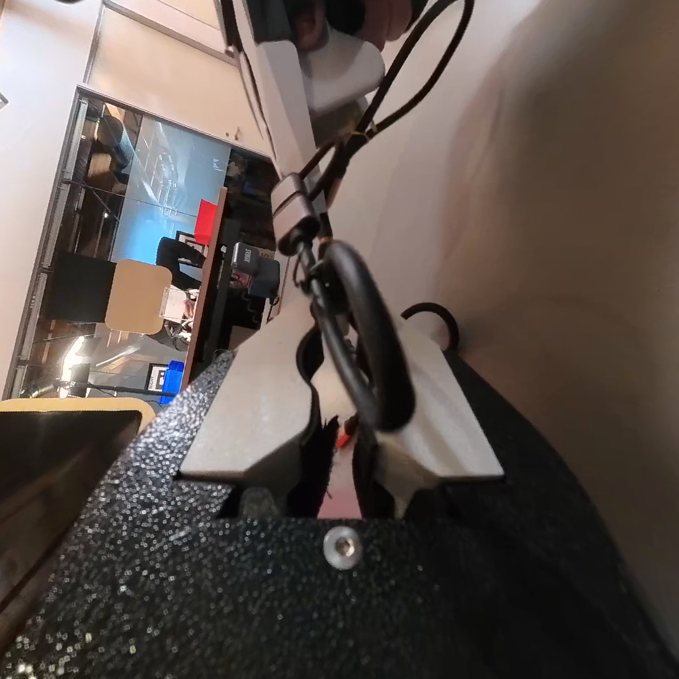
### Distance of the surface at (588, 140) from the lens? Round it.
Estimated at 11cm.

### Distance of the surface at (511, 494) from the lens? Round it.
Estimated at 6cm.

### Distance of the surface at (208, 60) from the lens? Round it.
Estimated at 356cm.

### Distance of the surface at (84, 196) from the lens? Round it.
Estimated at 328cm.

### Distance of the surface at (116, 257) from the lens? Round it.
Estimated at 344cm.

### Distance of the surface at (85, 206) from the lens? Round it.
Estimated at 329cm.

